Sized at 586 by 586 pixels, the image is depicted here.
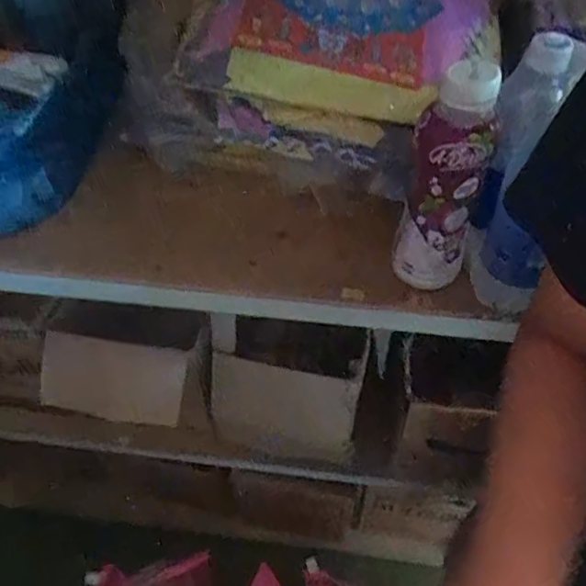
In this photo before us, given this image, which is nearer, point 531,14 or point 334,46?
point 334,46

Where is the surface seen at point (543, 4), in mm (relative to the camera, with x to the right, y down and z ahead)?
(294, -339, 651)

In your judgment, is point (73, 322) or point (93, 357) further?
point (73, 322)

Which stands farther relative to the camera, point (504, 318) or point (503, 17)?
point (503, 17)

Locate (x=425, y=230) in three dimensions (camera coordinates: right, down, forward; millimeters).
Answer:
(114, -54, 475)

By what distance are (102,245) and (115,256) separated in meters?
0.024

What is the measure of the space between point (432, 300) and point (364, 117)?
0.592 ft

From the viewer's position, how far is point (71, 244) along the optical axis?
651 mm

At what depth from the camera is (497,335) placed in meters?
0.515

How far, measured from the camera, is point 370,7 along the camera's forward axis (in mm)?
586

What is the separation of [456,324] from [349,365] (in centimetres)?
18.7

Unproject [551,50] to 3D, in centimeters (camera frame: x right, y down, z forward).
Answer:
(19.4, -18.1, 41.5)

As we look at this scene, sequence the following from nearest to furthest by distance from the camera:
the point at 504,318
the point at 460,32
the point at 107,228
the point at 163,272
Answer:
the point at 504,318 → the point at 460,32 → the point at 107,228 → the point at 163,272

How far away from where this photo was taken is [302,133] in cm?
50.5

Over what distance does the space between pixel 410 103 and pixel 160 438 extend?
0.633 m

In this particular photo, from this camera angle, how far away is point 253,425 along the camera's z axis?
0.739 m

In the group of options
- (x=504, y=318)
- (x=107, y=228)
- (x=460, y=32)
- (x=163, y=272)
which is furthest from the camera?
(x=163, y=272)

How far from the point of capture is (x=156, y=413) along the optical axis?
2.245 ft

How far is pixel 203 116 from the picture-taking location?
553 millimetres

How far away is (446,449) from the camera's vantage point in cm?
72.8

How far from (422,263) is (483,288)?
6.0cm

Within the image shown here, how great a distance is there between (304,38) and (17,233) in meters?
0.362

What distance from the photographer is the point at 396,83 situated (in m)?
0.515
